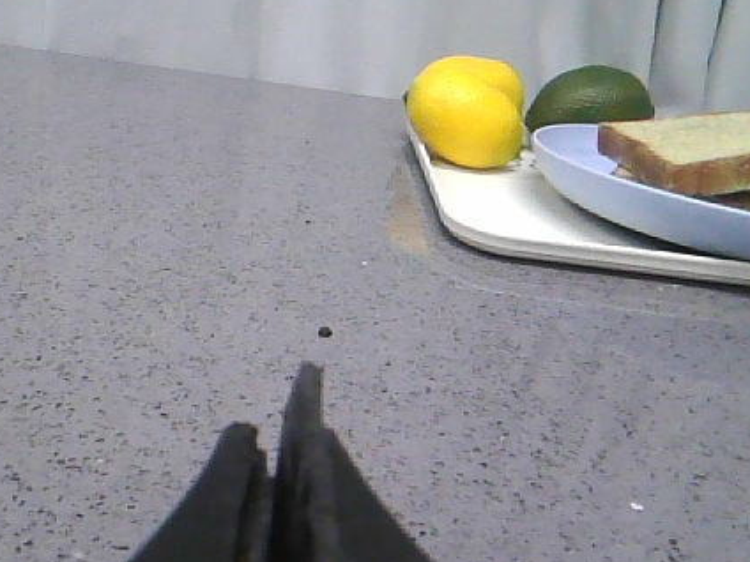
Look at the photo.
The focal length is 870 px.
Suppose the left side of the image were blacked out. Would the part of the white tray seen at (505, 211) be hidden?
(a) no
(b) yes
a
Which half of the picture (right or left) would you mask so that the part of the white tray seen at (505, 211) disappears?
(a) left
(b) right
b
